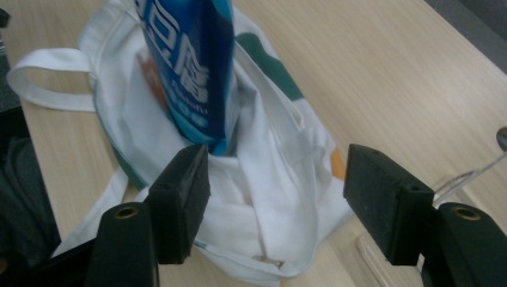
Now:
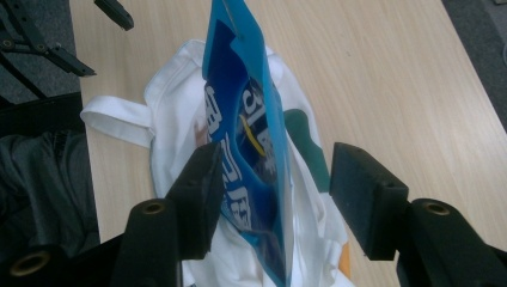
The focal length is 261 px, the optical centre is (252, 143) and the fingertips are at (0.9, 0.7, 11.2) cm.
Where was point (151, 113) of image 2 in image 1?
[88, 57]
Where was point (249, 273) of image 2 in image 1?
[235, 200]
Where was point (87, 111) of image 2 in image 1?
[15, 69]
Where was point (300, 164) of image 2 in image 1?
[262, 76]
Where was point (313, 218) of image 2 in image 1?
[289, 118]
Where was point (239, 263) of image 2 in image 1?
[222, 192]
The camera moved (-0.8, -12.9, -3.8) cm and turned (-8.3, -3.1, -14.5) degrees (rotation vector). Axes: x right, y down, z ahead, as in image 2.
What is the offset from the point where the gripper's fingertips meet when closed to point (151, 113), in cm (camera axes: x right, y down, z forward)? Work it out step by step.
In image 1: (88, 57)
Lens distortion: small
With the camera's turn undone = (88, 57) rotated by (8.3, 3.1, 14.5) degrees = (128, -23)
Parallax in y = -23 - 113 = -136 px
Pixels from centre = -23 - 143 = -166 px
Depth = (focal length * move down - pixels from centre * move ahead) / parallax = (261 * (-12.9) - (-166) * (-3.8)) / (-136) = (-3366.9 - 630.8) / (-136) = -3997.7 / (-136) = 29.4 cm
Right of the camera = (x - centre x) * depth / focal length = (151 - 252) * 29.4 / 261 = -11.4 cm
Down from the camera = (y - centre y) * depth / focal length = (113 - 143) * 29.4 / 261 = -3.4 cm
From the fingertips = (right, down, depth) - fingertips = (-11.4, -3.4, 29.4) - (0.9, 0.7, 11.2) = (-12.3, -4.1, 18.2) cm
Between the fingers? no
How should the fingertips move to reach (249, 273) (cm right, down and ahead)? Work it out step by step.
In image 1: (235, 200)
Lens distortion: small
With the camera's turn undone = (235, 200) rotated by (8.3, 3.1, 14.5) degrees = (241, 157)
Parallax in y = 157 - 273 = -116 px
Pixels from centre = 157 - 143 = 14 px
Depth = (focal length * move down - pixels from centre * move ahead) / parallax = (261 * (-12.9) - 14 * (-3.8)) / (-116) = (-3366.9 - (-53.2)) / (-116) = -3313.7 / (-116) = 28.6 cm
Right of the camera = (x - centre x) * depth / focal length = (249 - 252) * 28.6 / 261 = -0.3 cm
Down from the camera = (y - centre y) * depth / focal length = (273 - 143) * 28.6 / 261 = 14.2 cm
From the fingertips = (right, down, depth) - fingertips = (-0.3, 14.2, 28.6) - (0.9, 0.7, 11.2) = (-1.2, 13.5, 17.4) cm
Between the fingers? no
